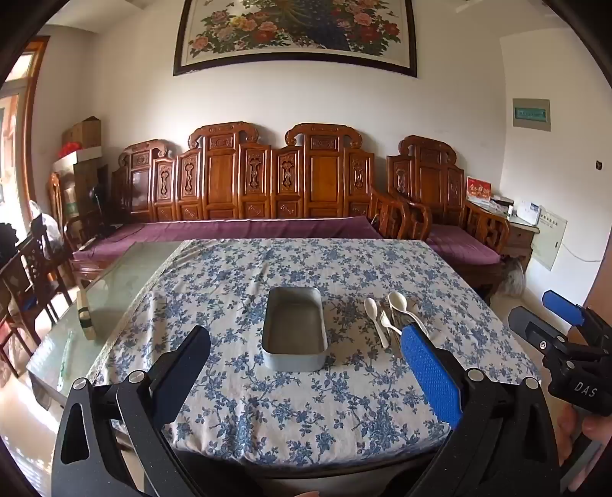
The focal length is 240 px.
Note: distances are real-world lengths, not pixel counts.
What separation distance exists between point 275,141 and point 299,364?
1483 mm

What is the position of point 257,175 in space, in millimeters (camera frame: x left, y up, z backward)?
(323, 568, -1487)

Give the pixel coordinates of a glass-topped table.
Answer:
(114, 290)

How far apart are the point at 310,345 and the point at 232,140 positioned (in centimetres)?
145.4

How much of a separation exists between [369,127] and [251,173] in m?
0.888

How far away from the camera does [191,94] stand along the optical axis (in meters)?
1.253

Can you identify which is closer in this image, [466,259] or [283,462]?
[283,462]

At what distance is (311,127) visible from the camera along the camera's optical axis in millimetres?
1394

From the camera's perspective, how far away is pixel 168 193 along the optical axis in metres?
1.479

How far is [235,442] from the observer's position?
0.895ft

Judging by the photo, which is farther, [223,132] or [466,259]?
[223,132]

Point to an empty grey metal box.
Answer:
(294, 329)

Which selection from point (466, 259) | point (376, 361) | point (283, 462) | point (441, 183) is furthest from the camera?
point (441, 183)

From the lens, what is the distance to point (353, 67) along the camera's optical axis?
1219 millimetres

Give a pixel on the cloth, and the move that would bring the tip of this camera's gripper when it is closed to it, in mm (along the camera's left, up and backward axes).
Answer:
(306, 401), offset (-1, -208, -223)

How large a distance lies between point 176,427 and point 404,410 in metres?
0.393

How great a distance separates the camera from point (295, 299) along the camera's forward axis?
580 millimetres

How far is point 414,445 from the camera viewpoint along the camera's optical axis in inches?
10.47

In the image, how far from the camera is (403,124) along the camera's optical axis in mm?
1408

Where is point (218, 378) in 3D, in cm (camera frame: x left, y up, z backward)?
(16.5, -22.3, -38.3)

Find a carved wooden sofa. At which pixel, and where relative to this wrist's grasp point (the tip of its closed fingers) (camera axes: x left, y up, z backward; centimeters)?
(249,183), offset (38.0, 55.1, -136.6)
